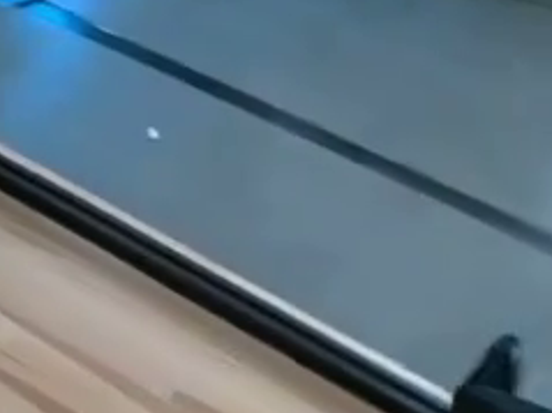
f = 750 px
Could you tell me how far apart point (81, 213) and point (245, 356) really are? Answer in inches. The distance from point (81, 213) to point (245, 356) is 7.0 inches.
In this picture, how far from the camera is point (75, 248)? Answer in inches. In camera coordinates, point (75, 248) has a depth of 22.7 inches.
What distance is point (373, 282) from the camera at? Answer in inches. The z-distance from the camera to point (373, 282) is 71.3 inches.
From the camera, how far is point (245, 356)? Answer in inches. The camera's distance to point (245, 356) comes out to 21.1 inches.
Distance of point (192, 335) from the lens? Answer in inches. The estimated depth of point (192, 335) from the camera is 21.3 inches.
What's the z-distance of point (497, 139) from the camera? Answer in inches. Along the camera's viewing axis, point (497, 139) is 90.3 inches out.
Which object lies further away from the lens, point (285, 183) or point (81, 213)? Seen from the camera, of point (285, 183) and point (81, 213) the further one is point (285, 183).
